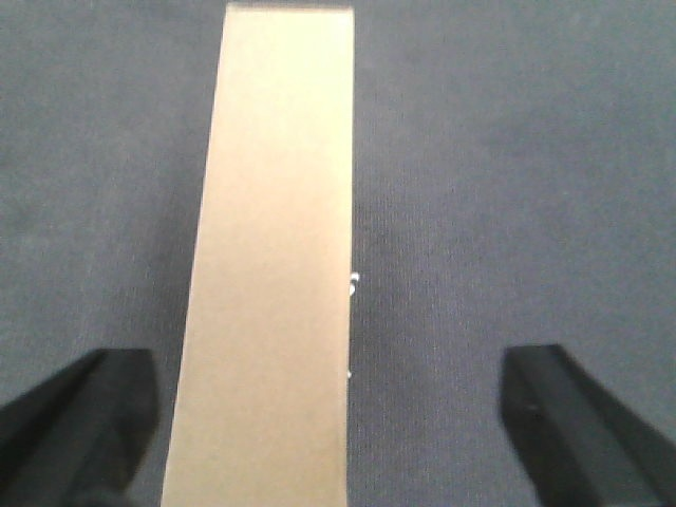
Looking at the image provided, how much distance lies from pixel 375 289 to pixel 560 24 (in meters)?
0.277

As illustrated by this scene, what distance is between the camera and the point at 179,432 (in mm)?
166

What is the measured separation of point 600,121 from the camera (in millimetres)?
397

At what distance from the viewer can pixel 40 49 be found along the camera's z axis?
0.395 m

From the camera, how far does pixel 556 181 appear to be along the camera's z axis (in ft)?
1.233

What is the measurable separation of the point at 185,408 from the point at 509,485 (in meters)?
0.221

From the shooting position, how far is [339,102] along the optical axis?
0.215 meters

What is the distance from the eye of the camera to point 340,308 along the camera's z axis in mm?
181

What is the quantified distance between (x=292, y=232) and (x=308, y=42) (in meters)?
0.091

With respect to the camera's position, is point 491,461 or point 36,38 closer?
point 491,461

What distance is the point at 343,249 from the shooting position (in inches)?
7.42

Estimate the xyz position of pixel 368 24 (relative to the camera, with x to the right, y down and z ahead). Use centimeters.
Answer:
(3.1, -16.7, 42.0)

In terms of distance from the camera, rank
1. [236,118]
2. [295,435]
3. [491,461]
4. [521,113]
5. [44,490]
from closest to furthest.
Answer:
1. [44,490]
2. [295,435]
3. [236,118]
4. [491,461]
5. [521,113]

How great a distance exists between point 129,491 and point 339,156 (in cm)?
15.7

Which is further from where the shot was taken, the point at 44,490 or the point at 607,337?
the point at 607,337

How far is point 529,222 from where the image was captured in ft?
1.191

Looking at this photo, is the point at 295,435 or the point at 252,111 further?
the point at 252,111

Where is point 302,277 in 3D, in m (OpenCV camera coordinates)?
(-0.010, 0.016, 0.185)

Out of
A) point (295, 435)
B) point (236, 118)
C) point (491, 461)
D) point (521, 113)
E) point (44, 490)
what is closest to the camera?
point (44, 490)

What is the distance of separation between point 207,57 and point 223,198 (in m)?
0.242

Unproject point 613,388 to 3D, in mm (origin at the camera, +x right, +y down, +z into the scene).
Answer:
(175, 97, 324)

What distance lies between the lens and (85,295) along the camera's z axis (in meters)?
0.329

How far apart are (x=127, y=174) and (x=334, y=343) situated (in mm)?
245
